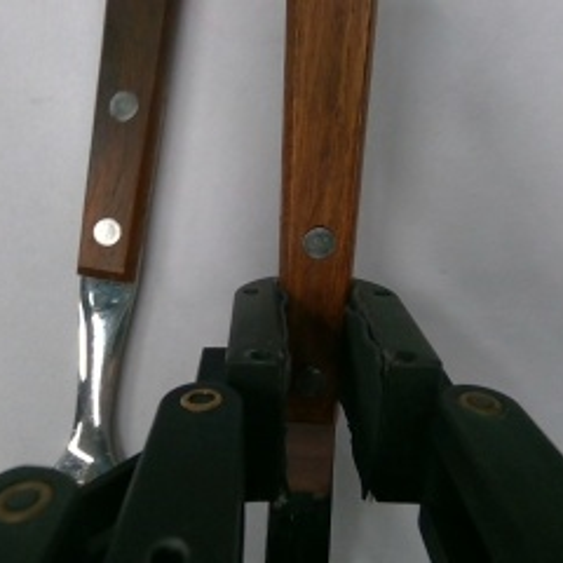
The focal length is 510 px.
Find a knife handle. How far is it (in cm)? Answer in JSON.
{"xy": [120, 134], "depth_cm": 10.8}
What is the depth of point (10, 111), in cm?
11.7
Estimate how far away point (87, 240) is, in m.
0.110
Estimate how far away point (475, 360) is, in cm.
12.0
